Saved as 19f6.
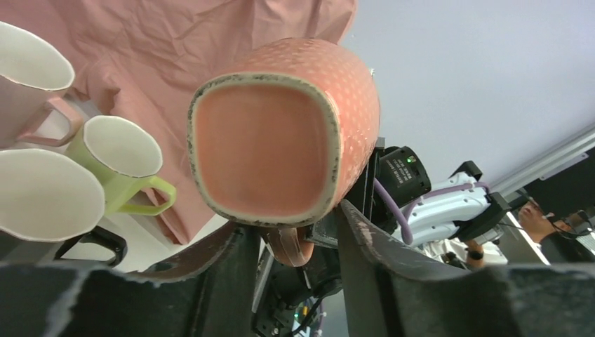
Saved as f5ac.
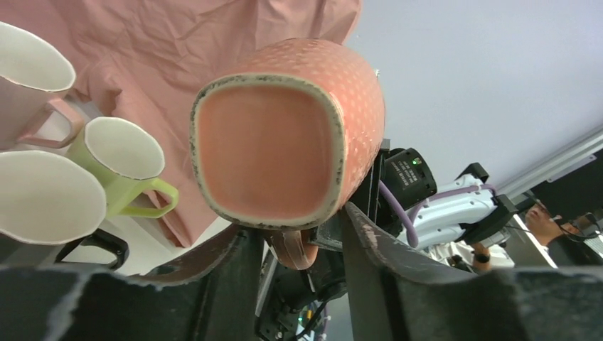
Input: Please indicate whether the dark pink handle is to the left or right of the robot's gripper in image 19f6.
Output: left
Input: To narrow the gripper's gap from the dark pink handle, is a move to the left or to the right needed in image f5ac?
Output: left
